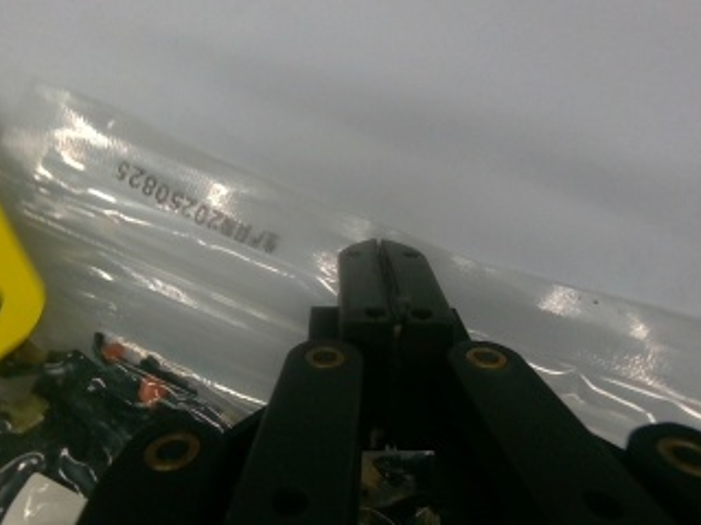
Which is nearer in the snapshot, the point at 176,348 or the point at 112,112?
the point at 176,348

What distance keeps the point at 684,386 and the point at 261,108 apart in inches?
4.56

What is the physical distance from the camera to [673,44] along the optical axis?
0.140 m

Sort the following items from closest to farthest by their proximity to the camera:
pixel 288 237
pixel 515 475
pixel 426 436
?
pixel 515 475 < pixel 426 436 < pixel 288 237

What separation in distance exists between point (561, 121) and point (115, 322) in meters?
0.121

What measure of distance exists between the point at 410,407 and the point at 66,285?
71 mm

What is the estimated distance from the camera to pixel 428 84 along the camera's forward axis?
0.132 m

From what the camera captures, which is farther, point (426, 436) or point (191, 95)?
point (191, 95)

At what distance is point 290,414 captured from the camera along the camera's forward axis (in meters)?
0.062

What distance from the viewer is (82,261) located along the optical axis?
0.093 m

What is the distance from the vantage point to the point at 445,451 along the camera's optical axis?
3.03 inches

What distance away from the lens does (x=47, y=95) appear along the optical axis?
0.124 meters

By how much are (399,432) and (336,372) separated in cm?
2.0

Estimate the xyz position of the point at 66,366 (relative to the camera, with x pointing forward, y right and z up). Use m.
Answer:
(0.086, -0.053, -0.019)

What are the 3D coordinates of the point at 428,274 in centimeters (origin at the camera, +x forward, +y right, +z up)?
(9.2, 1.5, -0.2)

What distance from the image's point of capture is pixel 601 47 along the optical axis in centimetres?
13.8

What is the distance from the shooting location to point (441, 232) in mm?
120

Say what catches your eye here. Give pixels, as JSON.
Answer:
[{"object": "clear top seal", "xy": [196, 252]}]
